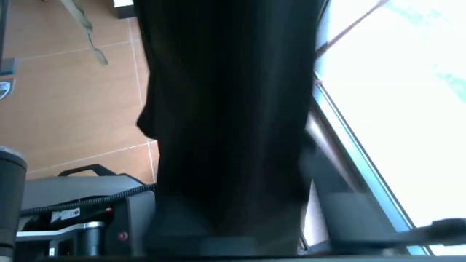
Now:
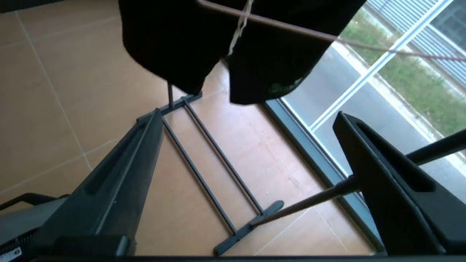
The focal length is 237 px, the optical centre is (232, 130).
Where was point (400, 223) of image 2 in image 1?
on the gripper
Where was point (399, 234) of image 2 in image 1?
on the gripper
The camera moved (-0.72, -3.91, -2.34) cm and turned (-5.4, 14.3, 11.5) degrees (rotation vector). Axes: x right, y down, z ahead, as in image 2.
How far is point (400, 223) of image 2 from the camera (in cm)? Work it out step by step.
Same point in image 1: it moves with the camera, so can't triangulate
Depth ≈ 10.8 cm
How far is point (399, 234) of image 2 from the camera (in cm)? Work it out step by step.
Same point in image 1: it moves with the camera, so can't triangulate
Depth ≈ 11.1 cm
